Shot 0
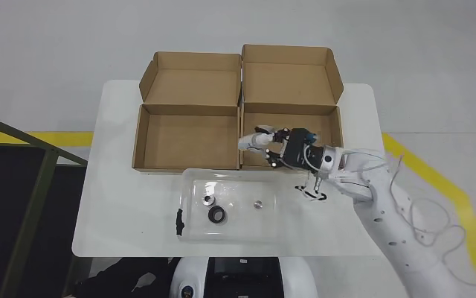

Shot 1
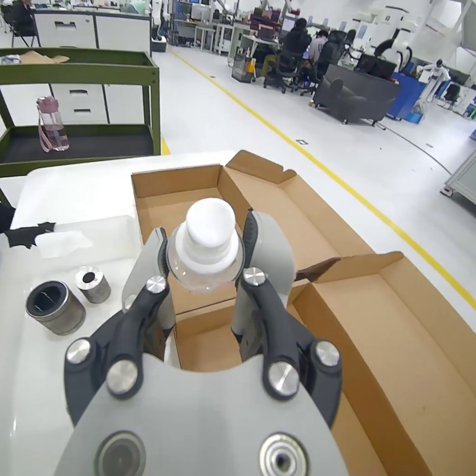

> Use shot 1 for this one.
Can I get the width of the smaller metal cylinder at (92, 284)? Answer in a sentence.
The estimated width of the smaller metal cylinder at (92, 284) is 1.4 inches.
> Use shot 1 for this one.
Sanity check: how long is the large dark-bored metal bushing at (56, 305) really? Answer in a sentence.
The true length of the large dark-bored metal bushing at (56, 305), not its pixel size, is 3.2 inches.
